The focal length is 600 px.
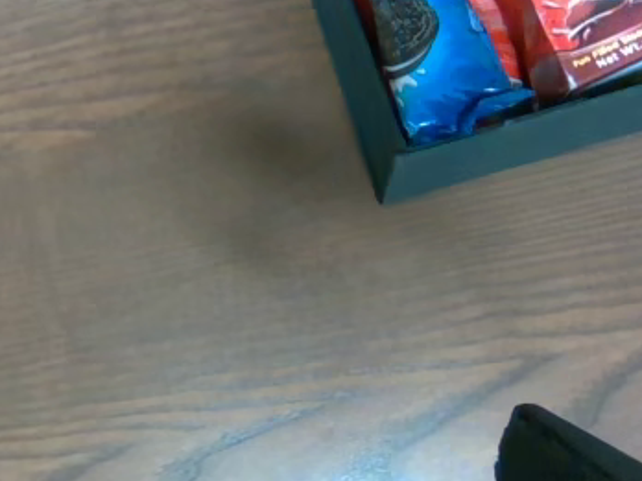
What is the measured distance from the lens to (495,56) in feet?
0.827

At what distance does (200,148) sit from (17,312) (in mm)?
143

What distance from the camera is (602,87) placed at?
0.915ft

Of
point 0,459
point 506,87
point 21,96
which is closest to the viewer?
point 506,87

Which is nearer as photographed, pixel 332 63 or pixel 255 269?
pixel 255 269

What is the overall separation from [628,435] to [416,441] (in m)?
0.098

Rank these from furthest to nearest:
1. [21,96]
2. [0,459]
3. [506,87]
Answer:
[21,96]
[0,459]
[506,87]

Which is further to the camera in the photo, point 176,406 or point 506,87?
point 176,406

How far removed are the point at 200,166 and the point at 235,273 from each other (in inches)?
2.60

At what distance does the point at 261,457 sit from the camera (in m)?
0.310

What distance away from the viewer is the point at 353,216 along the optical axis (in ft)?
1.098

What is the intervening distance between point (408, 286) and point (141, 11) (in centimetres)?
23.3

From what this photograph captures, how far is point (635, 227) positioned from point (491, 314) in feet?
0.279

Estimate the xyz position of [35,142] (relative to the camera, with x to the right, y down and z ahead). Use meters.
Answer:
(-0.175, -0.060, 0.344)

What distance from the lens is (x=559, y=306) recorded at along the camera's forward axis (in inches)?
12.80

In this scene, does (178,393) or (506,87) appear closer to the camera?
(506,87)

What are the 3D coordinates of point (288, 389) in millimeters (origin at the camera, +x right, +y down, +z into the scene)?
(-18, 78, 317)

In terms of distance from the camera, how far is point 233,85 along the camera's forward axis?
350 mm

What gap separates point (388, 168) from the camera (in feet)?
0.924

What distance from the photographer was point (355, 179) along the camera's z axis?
0.339 m

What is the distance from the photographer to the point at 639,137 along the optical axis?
1.122 feet

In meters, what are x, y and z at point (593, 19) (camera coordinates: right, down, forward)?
(0.114, -0.095, 0.275)

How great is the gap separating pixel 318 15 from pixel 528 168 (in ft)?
0.481
